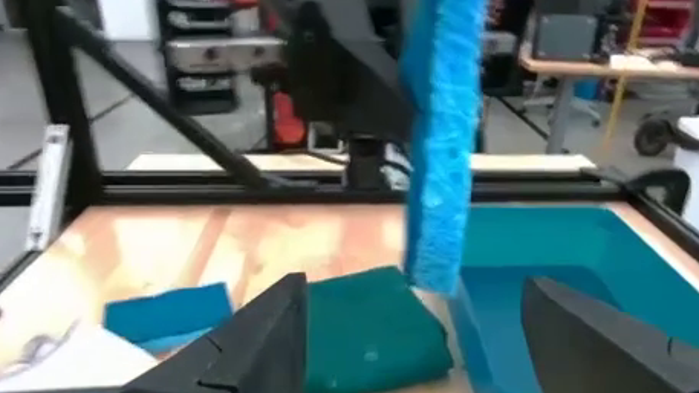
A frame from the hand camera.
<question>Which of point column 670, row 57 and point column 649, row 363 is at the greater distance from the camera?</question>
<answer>point column 670, row 57</answer>
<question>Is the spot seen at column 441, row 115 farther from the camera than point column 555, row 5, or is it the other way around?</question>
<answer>point column 555, row 5</answer>
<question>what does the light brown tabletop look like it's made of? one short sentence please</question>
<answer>it looks like it's made of wood.</answer>
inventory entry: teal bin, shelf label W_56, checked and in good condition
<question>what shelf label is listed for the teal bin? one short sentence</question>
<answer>the teal bin's shelf label is W_56.</answer>
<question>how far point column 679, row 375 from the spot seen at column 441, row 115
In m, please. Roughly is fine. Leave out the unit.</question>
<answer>0.1</answer>
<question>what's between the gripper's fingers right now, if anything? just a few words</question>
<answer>nothing gripped, as far as i can see</answer>
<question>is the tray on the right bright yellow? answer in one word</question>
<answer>no</answer>
